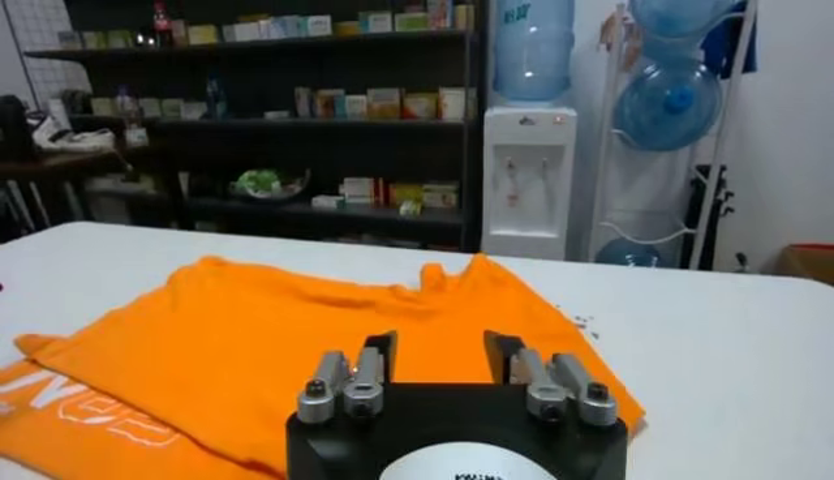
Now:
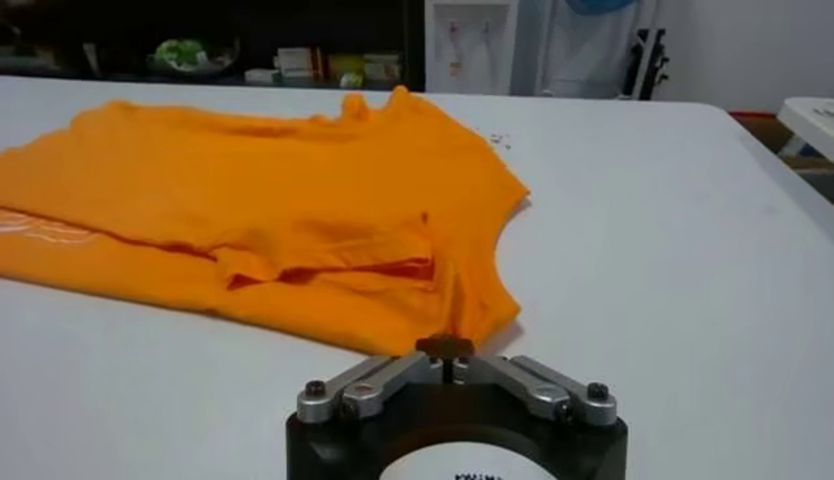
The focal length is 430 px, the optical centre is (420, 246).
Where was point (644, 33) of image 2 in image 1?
[705, 169]
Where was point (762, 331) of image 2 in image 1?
out of view
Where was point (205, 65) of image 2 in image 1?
[278, 192]
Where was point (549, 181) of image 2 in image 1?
[652, 392]
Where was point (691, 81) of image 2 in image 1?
[758, 212]
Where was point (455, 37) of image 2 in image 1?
[512, 173]
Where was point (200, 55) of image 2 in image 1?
[274, 184]
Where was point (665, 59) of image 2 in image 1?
[729, 193]
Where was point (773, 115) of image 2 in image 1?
out of view
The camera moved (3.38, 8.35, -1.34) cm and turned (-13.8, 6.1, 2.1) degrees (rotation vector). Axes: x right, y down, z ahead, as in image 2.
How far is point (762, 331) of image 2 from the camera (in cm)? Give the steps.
In image 1: out of view, so can't triangulate
Estimated depth ≈ 25.4 cm
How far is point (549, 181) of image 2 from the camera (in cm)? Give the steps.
In image 1: (652, 392)
Lens distortion: small
With the camera's turn undone = (652, 392) rotated by (13.8, -6.1, -2.1) degrees = (590, 272)
Parallax in y = 272 - 181 = 91 px
Pixels from centre = 272 - 246 = 26 px
Depth = (focal length · move down - pixels from centre · move ahead) / parallax = (430 · 8.35 - 26 · (-1.34)) / 91 = (3590.5 - (-34.84)) / 91 = 3625.34 / 91 = 39.8 cm
